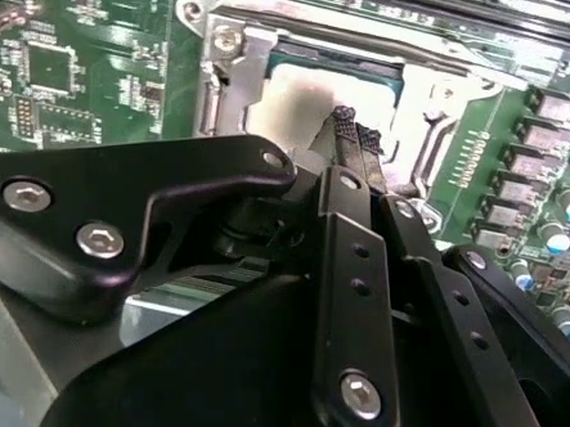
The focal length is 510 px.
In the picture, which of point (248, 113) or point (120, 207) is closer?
point (120, 207)

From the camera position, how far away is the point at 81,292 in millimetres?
68

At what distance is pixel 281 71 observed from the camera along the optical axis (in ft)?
0.503

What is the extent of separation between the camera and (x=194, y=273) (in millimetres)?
109

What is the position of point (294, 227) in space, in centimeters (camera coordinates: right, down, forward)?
(0.2, 0.3, 11.2)

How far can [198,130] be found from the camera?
17.0 cm

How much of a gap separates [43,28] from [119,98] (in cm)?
3.1

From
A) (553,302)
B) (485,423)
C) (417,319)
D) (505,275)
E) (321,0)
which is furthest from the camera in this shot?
(553,302)

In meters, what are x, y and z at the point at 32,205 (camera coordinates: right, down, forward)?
(-0.035, -0.001, 0.072)

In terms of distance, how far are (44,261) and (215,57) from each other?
0.343 ft

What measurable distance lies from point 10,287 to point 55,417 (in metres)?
0.023

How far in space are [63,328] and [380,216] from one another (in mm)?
74

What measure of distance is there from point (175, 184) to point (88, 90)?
0.102m

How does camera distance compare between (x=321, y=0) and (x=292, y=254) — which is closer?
(x=292, y=254)

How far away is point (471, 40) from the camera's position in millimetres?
147

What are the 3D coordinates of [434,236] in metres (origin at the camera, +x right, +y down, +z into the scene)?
(0.056, 0.008, 0.190)

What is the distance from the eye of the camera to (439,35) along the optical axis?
0.148m

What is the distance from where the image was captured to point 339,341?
0.226 ft

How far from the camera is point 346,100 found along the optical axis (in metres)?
0.157

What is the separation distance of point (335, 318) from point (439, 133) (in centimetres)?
10.8

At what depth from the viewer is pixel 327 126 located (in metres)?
0.150

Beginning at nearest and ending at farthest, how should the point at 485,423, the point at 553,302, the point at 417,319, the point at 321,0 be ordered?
1. the point at 485,423
2. the point at 417,319
3. the point at 321,0
4. the point at 553,302

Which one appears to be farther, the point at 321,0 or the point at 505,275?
the point at 321,0
